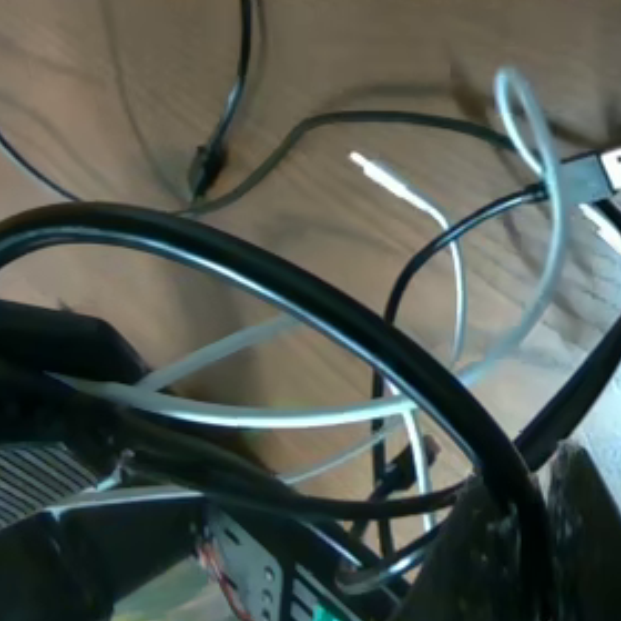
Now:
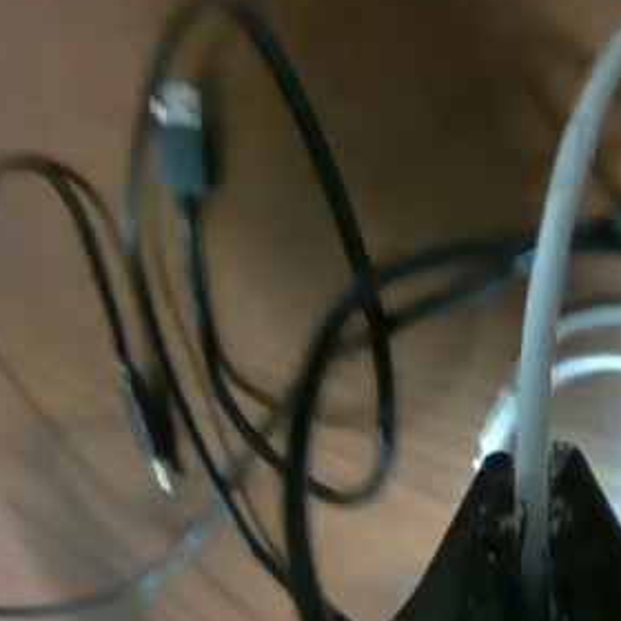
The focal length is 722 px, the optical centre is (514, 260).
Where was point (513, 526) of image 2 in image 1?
on the gripper
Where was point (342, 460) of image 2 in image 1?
[420, 240]
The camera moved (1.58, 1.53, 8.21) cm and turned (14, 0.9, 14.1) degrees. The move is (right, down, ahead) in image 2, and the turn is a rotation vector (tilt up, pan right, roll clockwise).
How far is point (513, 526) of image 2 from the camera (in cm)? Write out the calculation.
In image 1: it moves with the camera, so can't triangulate
Estimated depth: about 7.7 cm
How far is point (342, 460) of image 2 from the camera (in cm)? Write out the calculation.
In image 1: (420, 240)
Lens distortion: small
Without the rotation = (420, 240) rotated by (-14, -0.9, -14.1) degrees = (426, 443)
Disparity in x = 426 - 342 = 84 px
Pixels from centre = 426 - 514 = -88 px
Depth = (focal length * move right - pixels from centre * move ahead) / disparity = (722 * 1.58 - (-88) * 8.21) / 84 = (1140.76 - (-722.48)) / 84 = 1863.24 / 84 = 22.2 cm
